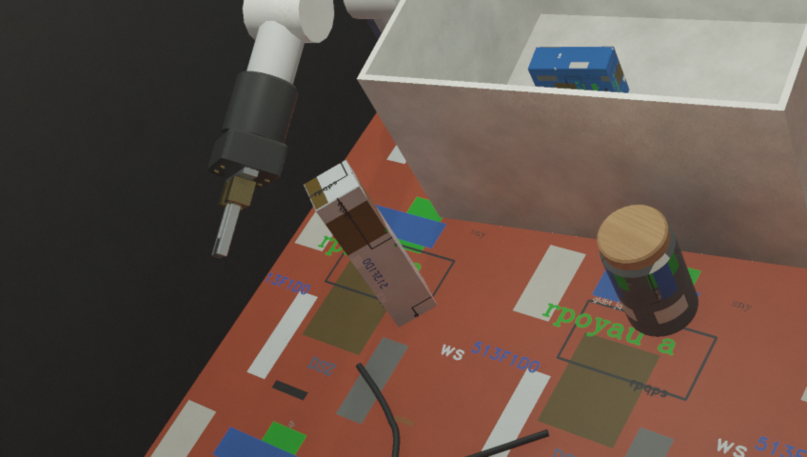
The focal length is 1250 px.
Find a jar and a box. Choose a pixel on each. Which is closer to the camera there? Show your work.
Jar: pixel (647, 270), depth ≈ 105.9 cm
Box: pixel (369, 243), depth ≈ 116.7 cm
Comparison: 105.9 < 116.7
Answer: jar
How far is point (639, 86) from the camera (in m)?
1.328
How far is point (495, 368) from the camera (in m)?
1.187
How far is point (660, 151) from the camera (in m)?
1.068
